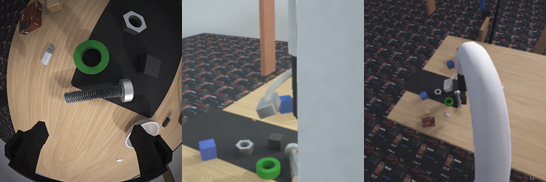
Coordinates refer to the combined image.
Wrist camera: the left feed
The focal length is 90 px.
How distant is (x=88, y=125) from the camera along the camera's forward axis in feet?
0.61

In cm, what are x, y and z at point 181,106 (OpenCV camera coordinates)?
(29.6, 4.3, 15.9)

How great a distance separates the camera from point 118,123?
18.0cm

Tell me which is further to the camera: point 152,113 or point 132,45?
point 152,113

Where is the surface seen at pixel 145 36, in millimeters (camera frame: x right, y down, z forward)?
(103, -107, 116)

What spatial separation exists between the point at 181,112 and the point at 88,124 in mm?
318

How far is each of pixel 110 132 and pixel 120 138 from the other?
0.04 meters

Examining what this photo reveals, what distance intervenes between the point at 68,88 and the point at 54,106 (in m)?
0.06

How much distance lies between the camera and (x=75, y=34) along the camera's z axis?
0.12m

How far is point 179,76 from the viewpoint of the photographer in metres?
0.13

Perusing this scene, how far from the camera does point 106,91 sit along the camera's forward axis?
131 millimetres

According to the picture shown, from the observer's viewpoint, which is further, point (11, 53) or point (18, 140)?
point (11, 53)

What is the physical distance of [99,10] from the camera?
0.349 ft

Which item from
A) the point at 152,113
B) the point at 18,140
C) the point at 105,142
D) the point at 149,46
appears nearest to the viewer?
the point at 18,140

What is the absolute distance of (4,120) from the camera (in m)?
1.42

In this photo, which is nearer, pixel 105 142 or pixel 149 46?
pixel 149 46

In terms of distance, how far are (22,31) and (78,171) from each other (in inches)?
23.69

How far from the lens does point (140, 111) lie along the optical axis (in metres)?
0.17

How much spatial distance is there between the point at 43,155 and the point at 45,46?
0.43 meters

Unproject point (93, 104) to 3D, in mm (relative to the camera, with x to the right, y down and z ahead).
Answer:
(4, 27, 167)

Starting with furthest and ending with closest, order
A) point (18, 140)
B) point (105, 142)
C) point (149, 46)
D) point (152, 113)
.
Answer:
point (105, 142), point (152, 113), point (149, 46), point (18, 140)

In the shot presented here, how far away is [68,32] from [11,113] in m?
0.31

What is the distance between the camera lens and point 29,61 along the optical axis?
14.2cm
